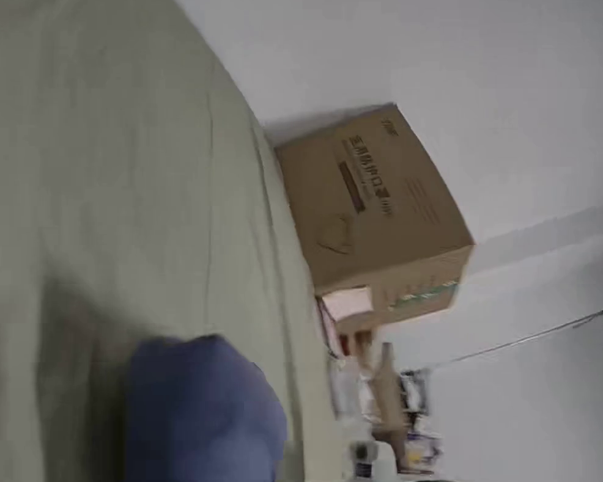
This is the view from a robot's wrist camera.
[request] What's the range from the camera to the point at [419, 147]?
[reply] The point at [419, 147] sits about 115.5 centimeters away.
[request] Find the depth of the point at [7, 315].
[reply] Maybe 8.6 centimeters.
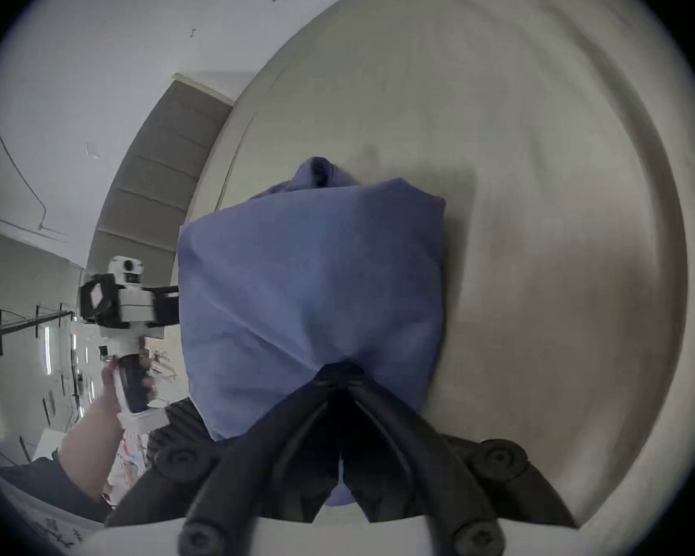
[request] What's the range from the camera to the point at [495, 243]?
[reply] The point at [495, 243] sits about 7.4 centimeters away.
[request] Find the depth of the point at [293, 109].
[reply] Maybe 22.5 centimeters.
